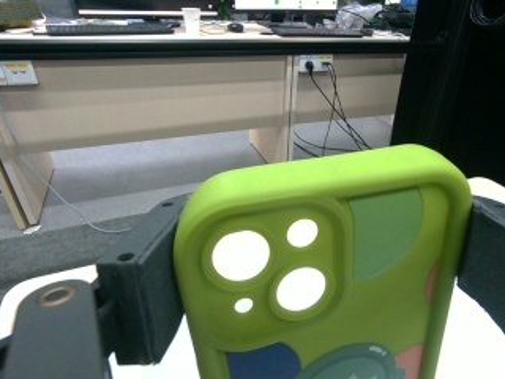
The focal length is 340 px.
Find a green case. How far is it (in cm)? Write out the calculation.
Pixel: (319, 240)
Edges: (175, 262), (456, 262)
Apparent span = 456 - 175 = 281 px
True span ~ 7.2 cm
Depth = focal length * true span / apparent span = 340 * 7.2 / 281 = 8.7 cm
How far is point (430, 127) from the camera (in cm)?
144.2
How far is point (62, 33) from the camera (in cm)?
116.8
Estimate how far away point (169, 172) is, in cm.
194.5
